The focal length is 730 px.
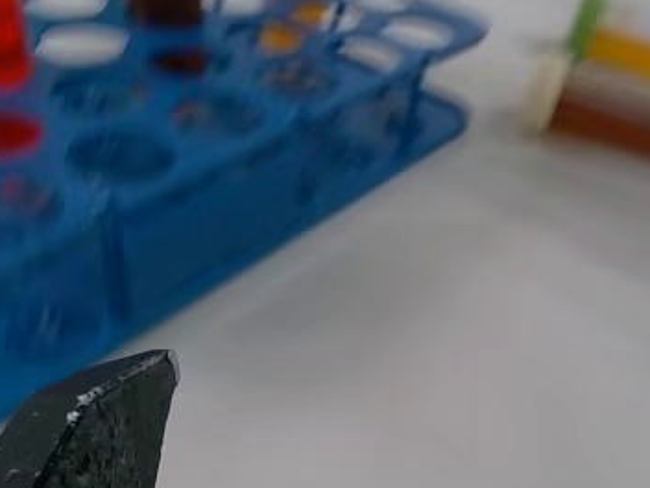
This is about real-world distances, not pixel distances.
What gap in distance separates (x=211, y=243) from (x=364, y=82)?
7.6 centimetres

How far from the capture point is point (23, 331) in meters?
0.194

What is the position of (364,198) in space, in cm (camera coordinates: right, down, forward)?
(1.5, -1.6, 27.7)

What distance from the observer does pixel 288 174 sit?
0.255m

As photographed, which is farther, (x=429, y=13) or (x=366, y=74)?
(x=429, y=13)

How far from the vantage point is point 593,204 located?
292mm

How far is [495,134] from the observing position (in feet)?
1.070

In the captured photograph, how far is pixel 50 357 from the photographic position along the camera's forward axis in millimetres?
189

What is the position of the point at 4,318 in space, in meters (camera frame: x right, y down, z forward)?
(-0.083, 0.020, 0.194)

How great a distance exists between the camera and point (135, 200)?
0.184 metres

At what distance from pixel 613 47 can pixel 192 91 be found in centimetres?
24.5

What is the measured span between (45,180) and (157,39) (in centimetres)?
8.3

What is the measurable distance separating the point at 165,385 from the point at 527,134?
0.875 ft

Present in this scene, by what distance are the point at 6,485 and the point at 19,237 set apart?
121 mm

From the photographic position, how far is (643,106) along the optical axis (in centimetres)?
30.8

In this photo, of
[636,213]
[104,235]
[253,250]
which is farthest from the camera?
[636,213]

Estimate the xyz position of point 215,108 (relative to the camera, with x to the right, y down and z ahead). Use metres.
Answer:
(-0.032, -0.040, 0.227)

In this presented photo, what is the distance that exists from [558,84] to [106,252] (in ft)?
0.715

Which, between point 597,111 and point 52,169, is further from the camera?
point 597,111

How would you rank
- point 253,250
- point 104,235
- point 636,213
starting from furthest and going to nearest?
point 636,213 > point 253,250 > point 104,235

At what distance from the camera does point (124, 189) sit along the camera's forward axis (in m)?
0.188

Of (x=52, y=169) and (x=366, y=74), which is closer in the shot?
(x=52, y=169)

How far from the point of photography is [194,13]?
263mm
